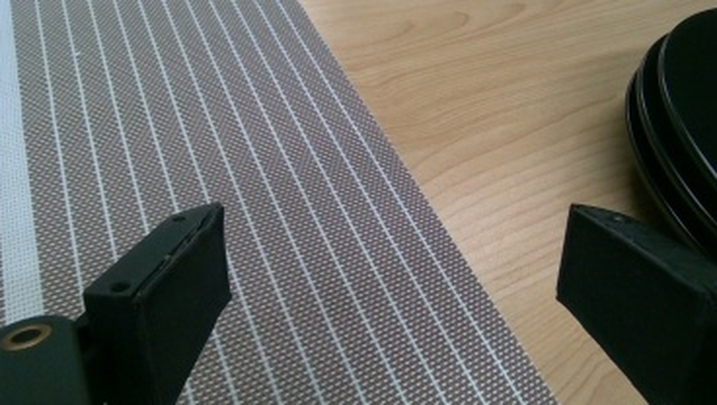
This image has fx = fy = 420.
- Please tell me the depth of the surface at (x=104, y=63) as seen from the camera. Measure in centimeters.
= 21.0
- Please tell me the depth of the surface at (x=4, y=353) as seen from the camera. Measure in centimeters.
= 5.7
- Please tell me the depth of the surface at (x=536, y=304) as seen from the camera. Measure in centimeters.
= 17.1
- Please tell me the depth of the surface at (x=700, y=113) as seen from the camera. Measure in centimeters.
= 17.8
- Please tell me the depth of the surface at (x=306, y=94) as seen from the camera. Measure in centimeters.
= 21.8
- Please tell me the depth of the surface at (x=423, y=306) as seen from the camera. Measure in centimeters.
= 16.3
